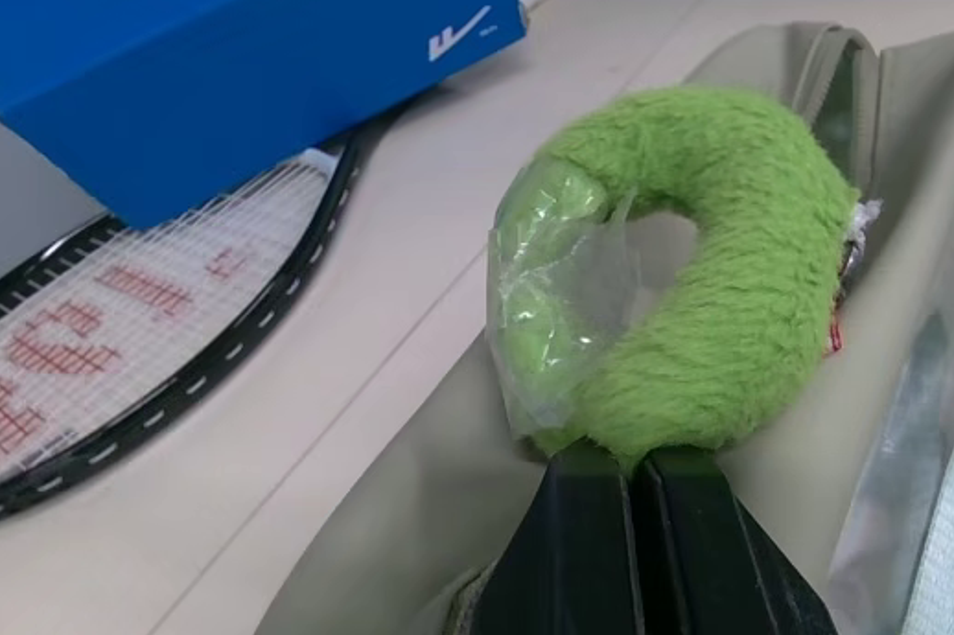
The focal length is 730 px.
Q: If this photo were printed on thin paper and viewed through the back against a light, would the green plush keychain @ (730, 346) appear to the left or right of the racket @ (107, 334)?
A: left
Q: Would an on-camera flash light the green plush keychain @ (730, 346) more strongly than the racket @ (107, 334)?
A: yes
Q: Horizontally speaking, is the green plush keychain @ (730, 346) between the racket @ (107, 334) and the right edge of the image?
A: yes
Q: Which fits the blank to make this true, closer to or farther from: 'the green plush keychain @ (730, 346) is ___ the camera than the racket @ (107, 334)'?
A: closer to
